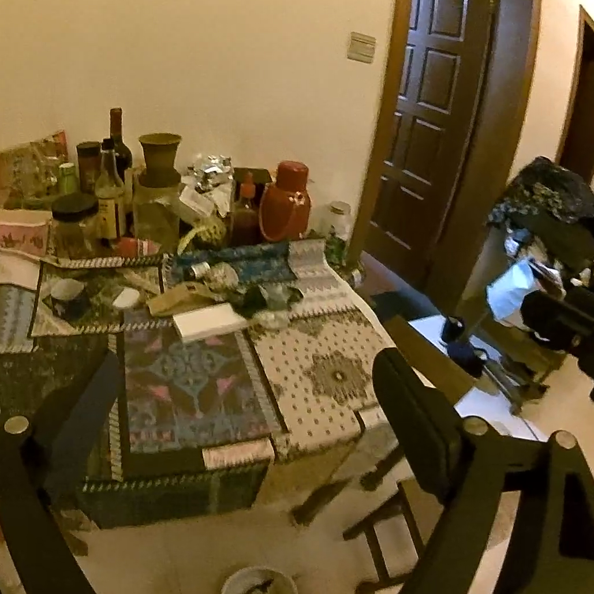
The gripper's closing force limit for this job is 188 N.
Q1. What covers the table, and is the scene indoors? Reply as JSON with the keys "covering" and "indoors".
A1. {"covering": "patterned patchwork cloth", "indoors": true}

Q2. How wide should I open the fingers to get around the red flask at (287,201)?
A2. 3.9 inches

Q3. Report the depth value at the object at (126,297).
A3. 23.3 inches

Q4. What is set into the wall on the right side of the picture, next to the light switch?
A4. It is a dark brown paneled door in a wooden frame.

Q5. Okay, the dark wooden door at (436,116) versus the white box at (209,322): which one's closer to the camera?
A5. The white box

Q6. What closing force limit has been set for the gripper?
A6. The gripper's closing force limit is 188 N.

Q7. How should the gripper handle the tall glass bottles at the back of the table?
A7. Grip gently and keep them upright.

